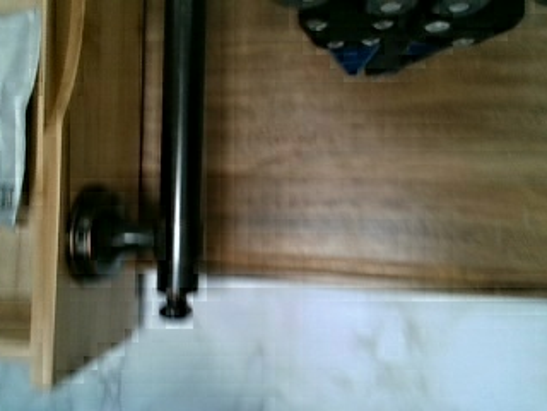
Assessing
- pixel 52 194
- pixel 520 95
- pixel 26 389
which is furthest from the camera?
pixel 26 389

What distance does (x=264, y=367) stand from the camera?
0.336 metres

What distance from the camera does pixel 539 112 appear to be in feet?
0.964

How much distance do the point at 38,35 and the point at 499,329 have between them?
32.3 centimetres

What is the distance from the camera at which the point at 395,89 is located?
0.309 meters

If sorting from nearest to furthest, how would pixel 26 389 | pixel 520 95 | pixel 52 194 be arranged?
pixel 52 194, pixel 520 95, pixel 26 389

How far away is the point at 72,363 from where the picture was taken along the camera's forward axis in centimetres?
26.0

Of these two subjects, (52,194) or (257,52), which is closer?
(52,194)

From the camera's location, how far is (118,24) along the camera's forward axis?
29.8cm

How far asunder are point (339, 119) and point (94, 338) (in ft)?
0.608

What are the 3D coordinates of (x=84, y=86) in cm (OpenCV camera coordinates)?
(-9.4, -5.9, 26.1)

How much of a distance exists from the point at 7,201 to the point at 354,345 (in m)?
0.228

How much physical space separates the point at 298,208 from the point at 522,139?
0.130 m

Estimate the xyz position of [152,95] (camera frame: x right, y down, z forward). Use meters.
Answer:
(-0.077, -0.070, 0.334)

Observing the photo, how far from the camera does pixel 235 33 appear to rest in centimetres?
32.5

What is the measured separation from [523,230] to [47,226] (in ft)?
0.816

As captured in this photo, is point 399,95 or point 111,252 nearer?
point 111,252

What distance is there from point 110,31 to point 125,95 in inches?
1.48

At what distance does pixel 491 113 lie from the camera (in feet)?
0.980

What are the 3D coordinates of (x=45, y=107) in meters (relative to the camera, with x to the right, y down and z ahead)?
(-0.105, -0.045, 0.242)

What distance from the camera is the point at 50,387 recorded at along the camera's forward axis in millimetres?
241

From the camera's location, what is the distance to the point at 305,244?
0.318 m

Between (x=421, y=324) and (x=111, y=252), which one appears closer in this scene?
(x=111, y=252)
